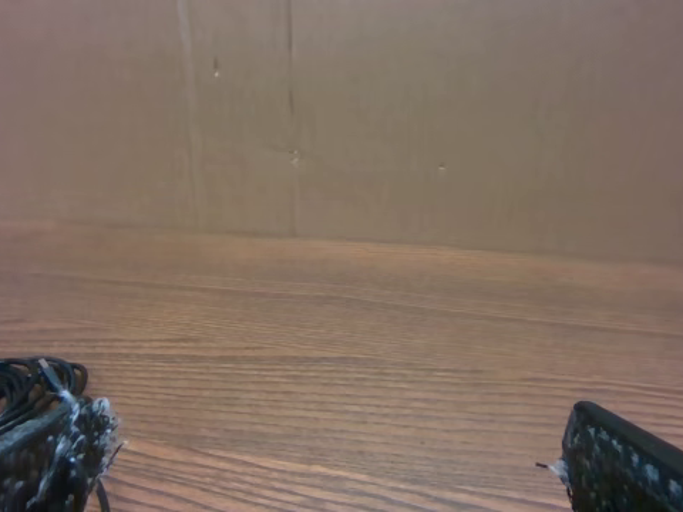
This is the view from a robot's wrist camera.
**Question:** What's the depth of the spot at pixel column 215, row 91 in this frame?
(A) 6.1 centimetres (B) 13.1 centimetres (C) 60.0 centimetres (D) 28.0 centimetres
**Answer:** C

**Question:** What's the distance to the spot at pixel column 682, row 349 from the camera position?
(A) 127.3 centimetres (B) 42.5 centimetres (C) 220.3 centimetres (D) 73.6 centimetres
**Answer:** B

**Question:** In this image, which is closer: the spot at pixel column 401, row 191 or the spot at pixel column 355, row 390?
(A) the spot at pixel column 401, row 191 (B) the spot at pixel column 355, row 390
**Answer:** B

**Question:** Tell me the distance from the viewpoint to the spot at pixel column 50, row 269.
(A) 56.8 centimetres (B) 26.4 centimetres
**Answer:** A

**Question:** From where the camera is, is the spot at pixel column 178, row 235 the more distant one compared to the spot at pixel column 510, row 430?
(A) Yes (B) No
**Answer:** A

**Question:** what's the real distance the spot at pixel column 401, row 191 to the spot at pixel column 178, row 235
(A) 77.1 centimetres (B) 32.6 centimetres (C) 50.1 centimetres
**Answer:** B

